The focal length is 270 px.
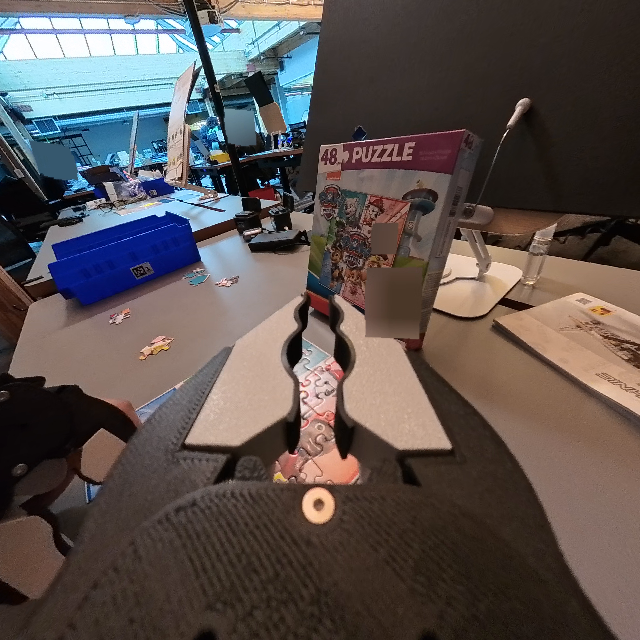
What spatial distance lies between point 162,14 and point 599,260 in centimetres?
709.2

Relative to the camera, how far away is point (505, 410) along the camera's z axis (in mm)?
241

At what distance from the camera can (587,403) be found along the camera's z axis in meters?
0.234

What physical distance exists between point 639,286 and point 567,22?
31.9 centimetres

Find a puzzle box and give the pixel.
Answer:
(388, 214)

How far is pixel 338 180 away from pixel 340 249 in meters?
0.080

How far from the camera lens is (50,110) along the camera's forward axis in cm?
475.0

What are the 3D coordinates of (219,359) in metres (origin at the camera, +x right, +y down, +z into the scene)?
(-0.033, 0.013, 0.089)

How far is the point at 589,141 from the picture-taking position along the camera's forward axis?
0.667 feet

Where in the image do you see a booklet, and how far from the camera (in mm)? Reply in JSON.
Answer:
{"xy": [581, 349], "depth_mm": 272}

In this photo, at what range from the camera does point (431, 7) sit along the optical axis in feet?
0.919

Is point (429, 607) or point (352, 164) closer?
point (429, 607)

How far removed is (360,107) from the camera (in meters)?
0.363

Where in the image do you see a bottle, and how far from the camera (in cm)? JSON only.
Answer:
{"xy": [538, 256], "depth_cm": 36.1}

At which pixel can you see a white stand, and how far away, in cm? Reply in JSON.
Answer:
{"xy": [478, 287], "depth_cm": 39.3}

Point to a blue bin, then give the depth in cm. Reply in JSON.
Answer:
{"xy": [121, 252], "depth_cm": 57.5}

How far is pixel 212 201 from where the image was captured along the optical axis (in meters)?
1.237

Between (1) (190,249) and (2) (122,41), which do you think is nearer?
(1) (190,249)

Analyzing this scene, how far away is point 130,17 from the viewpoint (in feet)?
14.364

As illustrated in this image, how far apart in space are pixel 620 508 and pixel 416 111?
15.36 inches

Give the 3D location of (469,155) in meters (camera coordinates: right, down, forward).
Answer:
(0.129, -0.142, 0.232)

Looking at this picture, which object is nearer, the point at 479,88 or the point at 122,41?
the point at 479,88
